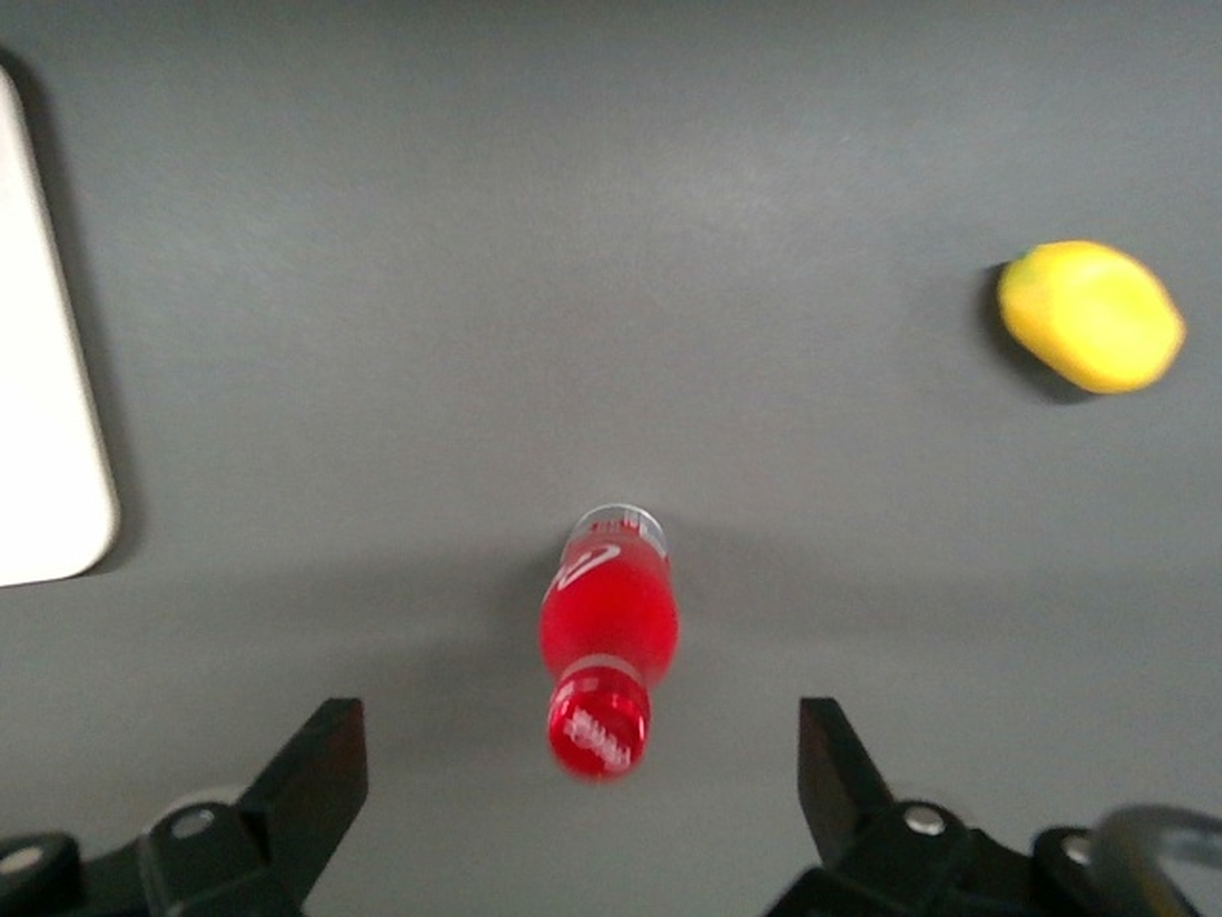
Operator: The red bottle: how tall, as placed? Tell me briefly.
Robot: The red bottle stands 18.5 centimetres high.
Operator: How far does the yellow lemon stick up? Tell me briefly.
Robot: The yellow lemon stands 3.8 centimetres high.
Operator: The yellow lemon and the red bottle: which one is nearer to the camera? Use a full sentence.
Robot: Of the yellow lemon and the red bottle, the shallower in depth is the red bottle.
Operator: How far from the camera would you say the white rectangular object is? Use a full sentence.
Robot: The white rectangular object is at a depth of 36.4 centimetres.
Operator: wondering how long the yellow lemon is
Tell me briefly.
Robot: The estimated length of the yellow lemon is 8.0 centimetres.
